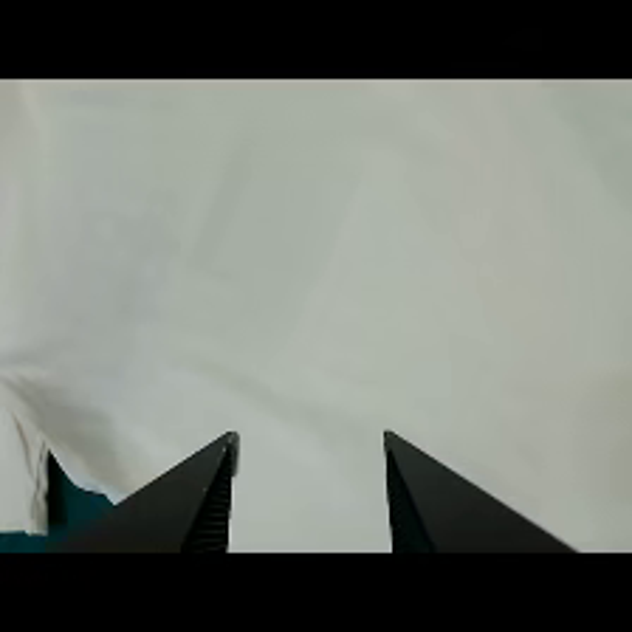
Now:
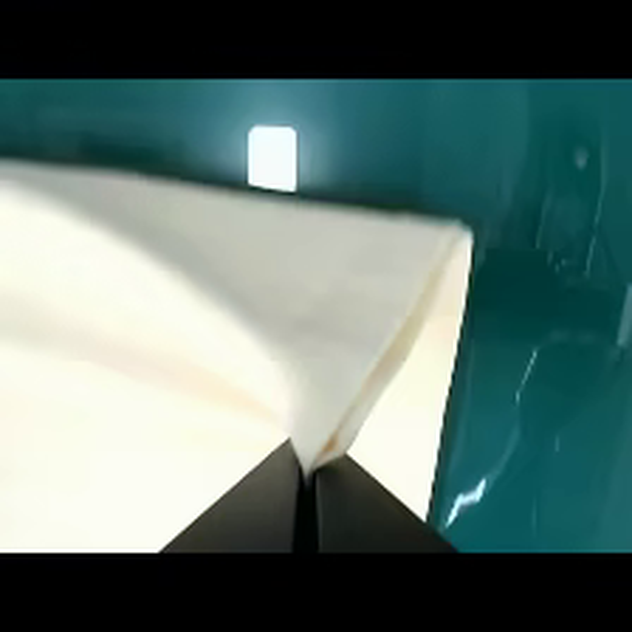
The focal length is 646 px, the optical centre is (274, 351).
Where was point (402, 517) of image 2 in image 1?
on the gripper
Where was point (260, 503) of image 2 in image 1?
on the gripper
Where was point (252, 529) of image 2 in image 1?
on the gripper
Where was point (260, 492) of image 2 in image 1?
on the gripper
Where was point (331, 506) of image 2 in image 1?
on the gripper
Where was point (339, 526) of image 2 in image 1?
on the gripper
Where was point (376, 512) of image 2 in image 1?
on the gripper
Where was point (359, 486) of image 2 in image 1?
on the gripper
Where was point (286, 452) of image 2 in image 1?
on the gripper
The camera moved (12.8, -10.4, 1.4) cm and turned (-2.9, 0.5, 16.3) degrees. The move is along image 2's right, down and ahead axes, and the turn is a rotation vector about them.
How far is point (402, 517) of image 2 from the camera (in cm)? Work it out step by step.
Same point in image 1: it moves with the camera, so can't triangulate
Estimated depth ≈ 11.5 cm
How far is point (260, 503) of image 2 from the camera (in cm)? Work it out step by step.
Same point in image 1: it moves with the camera, so can't triangulate
Estimated depth ≈ 12.2 cm
